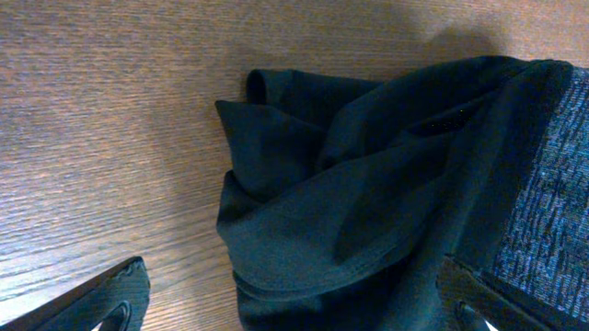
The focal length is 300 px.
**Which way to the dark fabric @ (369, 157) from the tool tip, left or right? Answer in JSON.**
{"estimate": "right"}

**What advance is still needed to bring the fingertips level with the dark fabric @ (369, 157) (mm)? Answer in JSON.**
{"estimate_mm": 66}

